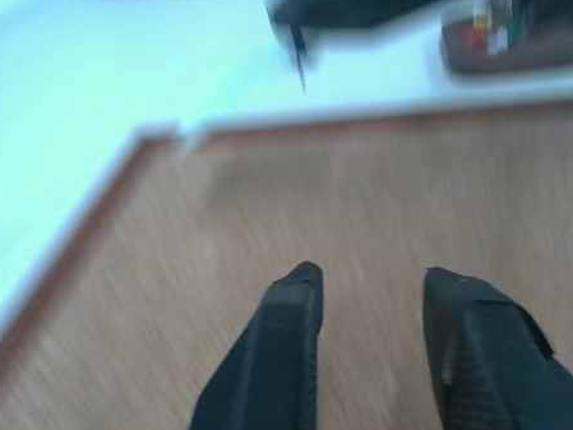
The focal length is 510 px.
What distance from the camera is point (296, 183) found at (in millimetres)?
259

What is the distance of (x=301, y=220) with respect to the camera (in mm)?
234

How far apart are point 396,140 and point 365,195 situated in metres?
0.050

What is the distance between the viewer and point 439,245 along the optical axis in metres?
0.199

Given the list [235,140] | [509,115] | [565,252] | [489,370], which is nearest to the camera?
[489,370]

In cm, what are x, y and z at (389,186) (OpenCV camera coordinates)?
(5.0, -1.3, 23.8)

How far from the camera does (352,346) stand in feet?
0.563

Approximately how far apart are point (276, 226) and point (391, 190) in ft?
0.186

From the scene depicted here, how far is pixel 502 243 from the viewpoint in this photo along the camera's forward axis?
192 mm

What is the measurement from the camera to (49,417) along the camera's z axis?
0.590 feet

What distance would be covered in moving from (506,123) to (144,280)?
0.197m

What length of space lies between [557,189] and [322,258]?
107mm

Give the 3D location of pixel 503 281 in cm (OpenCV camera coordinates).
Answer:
(8.0, 2.4, 17.7)

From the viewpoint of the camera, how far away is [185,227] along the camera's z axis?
25.0 centimetres

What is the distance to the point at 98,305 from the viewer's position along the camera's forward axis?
0.721ft

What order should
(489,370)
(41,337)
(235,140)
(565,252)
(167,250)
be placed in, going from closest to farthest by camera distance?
(489,370) → (565,252) → (41,337) → (167,250) → (235,140)

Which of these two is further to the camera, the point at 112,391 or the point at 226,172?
the point at 226,172

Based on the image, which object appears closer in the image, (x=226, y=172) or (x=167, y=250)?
(x=167, y=250)

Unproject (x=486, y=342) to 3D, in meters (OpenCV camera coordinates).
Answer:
(0.027, 0.017, 0.065)

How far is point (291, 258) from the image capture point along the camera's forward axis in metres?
0.215

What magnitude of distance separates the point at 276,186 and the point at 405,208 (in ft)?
0.231

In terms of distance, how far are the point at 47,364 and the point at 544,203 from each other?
0.212 meters
